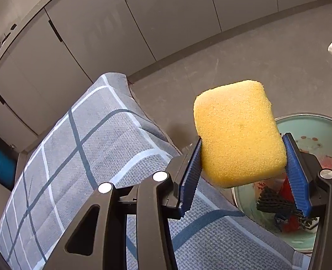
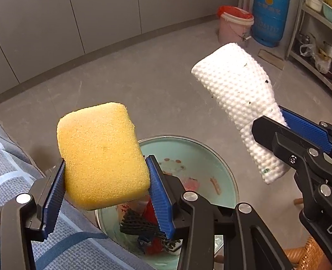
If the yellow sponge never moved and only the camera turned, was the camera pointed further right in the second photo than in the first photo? yes
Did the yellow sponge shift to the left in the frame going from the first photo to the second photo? yes
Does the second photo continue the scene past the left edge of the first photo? no
